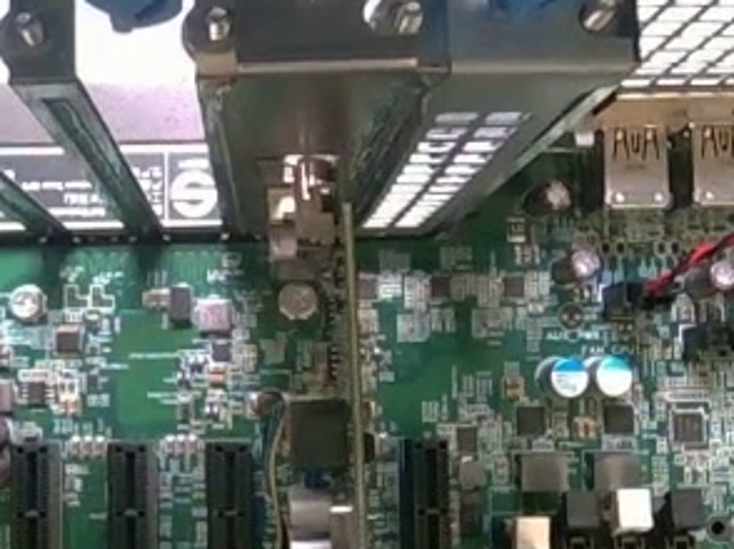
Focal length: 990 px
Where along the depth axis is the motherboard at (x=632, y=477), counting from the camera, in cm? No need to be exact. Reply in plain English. Looking through the camera, the motherboard at (x=632, y=477) is about 21 cm away.
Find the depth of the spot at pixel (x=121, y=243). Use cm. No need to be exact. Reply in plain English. The depth of the spot at pixel (x=121, y=243) is 21 cm.
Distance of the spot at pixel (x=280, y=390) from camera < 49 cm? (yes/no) yes
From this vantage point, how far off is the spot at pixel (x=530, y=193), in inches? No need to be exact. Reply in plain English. In this image, the depth of the spot at pixel (x=530, y=193) is roughly 9 in.
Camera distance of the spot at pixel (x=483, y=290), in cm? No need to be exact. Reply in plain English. The distance from the camera to the spot at pixel (x=483, y=290) is 22 cm.
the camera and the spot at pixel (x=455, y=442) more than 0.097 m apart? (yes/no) yes
